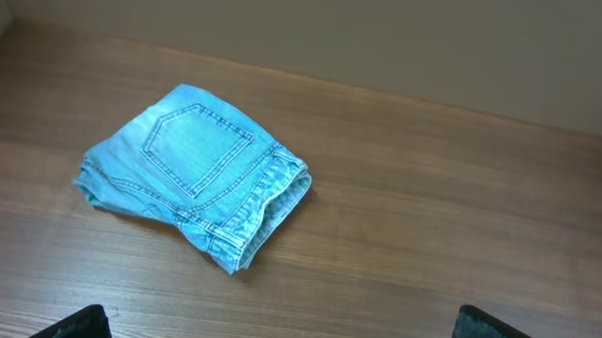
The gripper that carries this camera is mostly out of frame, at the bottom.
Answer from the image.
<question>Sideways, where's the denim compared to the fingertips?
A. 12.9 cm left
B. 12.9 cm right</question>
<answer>A</answer>
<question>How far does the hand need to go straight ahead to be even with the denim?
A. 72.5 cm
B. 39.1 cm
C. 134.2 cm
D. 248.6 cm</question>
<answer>B</answer>
